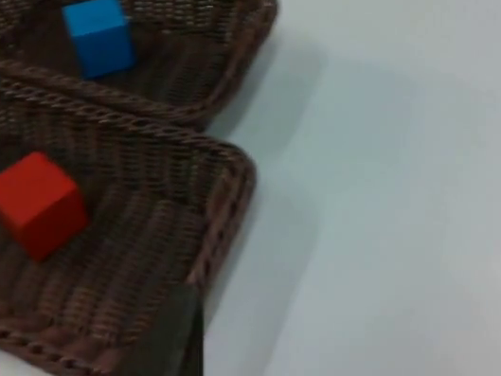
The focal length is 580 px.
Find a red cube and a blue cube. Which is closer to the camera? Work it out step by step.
Red cube: pixel (37, 203), depth: about 40.1 cm
Blue cube: pixel (97, 23), depth: about 51.9 cm
Comparison: 40.1 < 51.9
Answer: red cube
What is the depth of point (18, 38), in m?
0.59
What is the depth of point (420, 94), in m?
0.55
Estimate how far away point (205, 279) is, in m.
0.36
